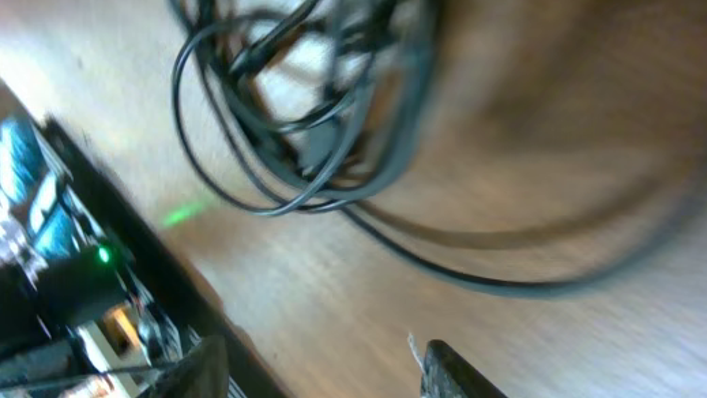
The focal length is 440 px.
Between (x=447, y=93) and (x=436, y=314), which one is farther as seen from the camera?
(x=436, y=314)

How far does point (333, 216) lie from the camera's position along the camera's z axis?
171mm

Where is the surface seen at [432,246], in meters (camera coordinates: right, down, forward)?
(0.025, 0.015, 0.140)

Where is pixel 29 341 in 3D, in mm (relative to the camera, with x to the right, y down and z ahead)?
(-235, 103, 305)

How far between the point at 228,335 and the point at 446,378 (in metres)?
0.292

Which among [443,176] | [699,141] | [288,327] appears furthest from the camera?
[288,327]

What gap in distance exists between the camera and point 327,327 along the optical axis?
21.5 centimetres

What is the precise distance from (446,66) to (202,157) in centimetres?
16.0

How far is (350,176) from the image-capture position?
153 millimetres

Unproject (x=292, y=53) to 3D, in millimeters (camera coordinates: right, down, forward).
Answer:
(-21, -48, 146)

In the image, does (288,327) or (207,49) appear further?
(288,327)

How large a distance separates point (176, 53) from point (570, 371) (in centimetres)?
19.9

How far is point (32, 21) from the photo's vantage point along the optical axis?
1.157ft

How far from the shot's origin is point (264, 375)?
32.0 centimetres

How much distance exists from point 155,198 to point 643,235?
1.007 ft

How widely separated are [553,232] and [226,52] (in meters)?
0.134

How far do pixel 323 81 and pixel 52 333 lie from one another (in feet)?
1.056

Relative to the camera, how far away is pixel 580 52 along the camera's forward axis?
88 mm

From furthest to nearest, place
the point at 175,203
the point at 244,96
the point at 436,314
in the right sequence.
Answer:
the point at 175,203, the point at 244,96, the point at 436,314

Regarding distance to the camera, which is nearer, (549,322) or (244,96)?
(549,322)

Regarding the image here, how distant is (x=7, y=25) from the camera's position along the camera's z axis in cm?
42.3

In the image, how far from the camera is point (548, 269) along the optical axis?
11.5 centimetres

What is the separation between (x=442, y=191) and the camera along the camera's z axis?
0.128m
